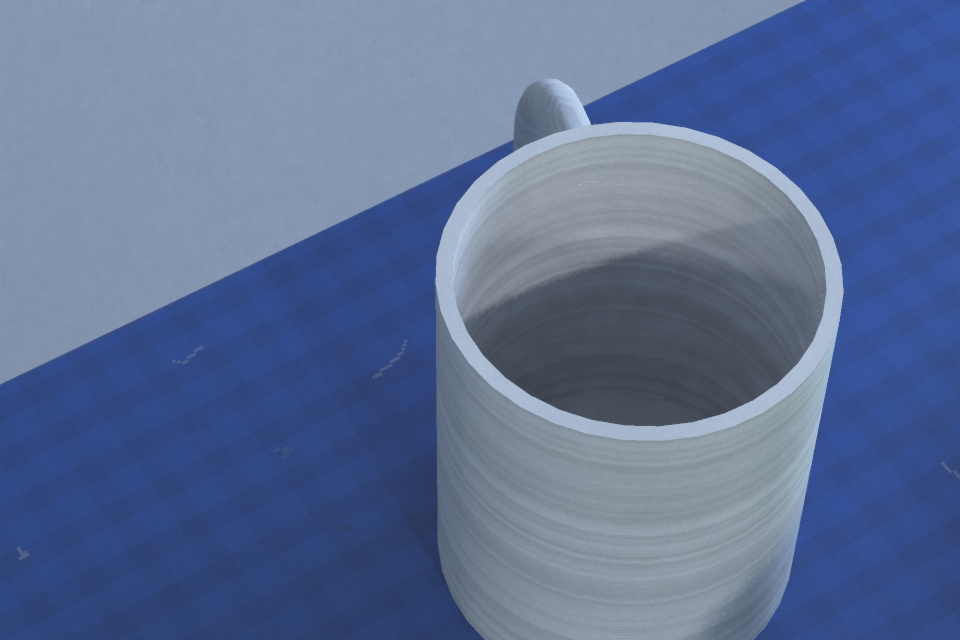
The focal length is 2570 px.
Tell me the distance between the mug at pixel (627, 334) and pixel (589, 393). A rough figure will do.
2 centimeters

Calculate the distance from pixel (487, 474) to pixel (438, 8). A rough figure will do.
126 centimeters

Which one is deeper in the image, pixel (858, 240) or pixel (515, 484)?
pixel (858, 240)

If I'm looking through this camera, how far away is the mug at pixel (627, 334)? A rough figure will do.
53 centimeters

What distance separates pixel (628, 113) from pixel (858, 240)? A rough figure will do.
6 centimeters

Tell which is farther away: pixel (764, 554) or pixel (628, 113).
pixel (628, 113)

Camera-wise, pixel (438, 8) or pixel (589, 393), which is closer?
pixel (589, 393)

